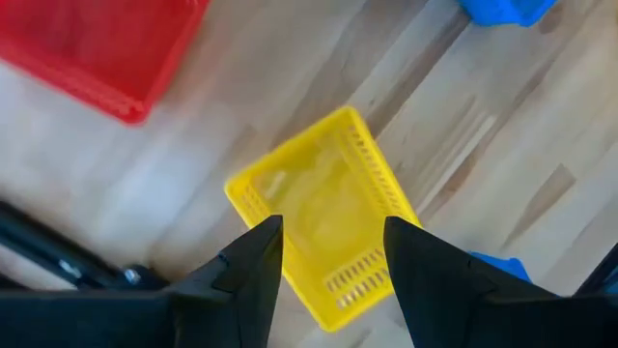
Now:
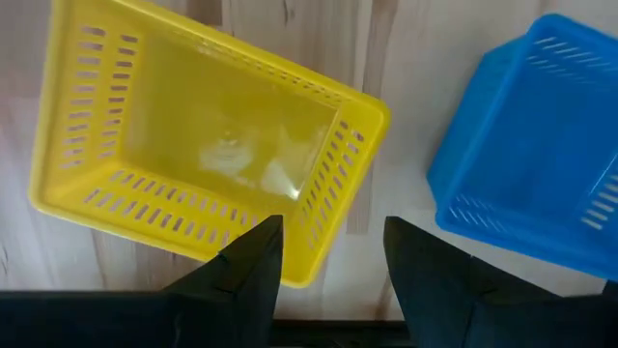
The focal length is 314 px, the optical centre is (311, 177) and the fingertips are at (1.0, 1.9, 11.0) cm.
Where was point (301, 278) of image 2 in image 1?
[332, 324]
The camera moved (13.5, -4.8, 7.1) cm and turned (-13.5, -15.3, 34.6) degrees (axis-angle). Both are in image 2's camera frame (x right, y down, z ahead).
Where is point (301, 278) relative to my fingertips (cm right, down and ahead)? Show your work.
Same point in image 1: (332, 324)
Lens distortion: small
Without the rotation = (332, 324) rotated by (13.5, 15.3, -34.6) degrees = (472, 191)
Disparity in x = 472 - 301 = 171 px
Pixels from centre = 472 - 311 = 161 px
Depth = (focal length * move right - pixels from centre * move ahead) / disparity = (314 * 13.5 - 161 * 7.1) / 171 = (4239 - 1143.1) / 171 = 3095.9 / 171 = 18.1 cm
Right of the camera = (x - centre x) * depth / focal length = (301 - 311) * 18.1 / 314 = -0.6 cm
Down from the camera = (y - centre y) * depth / focal length = (278 - 177) * 18.1 / 314 = 5.8 cm
From the fingertips = (right, down, depth) - fingertips = (-0.6, 5.8, 18.1) - (1.0, 1.9, 11.0) = (-1.6, 3.9, 7.1) cm
Between the fingers? no
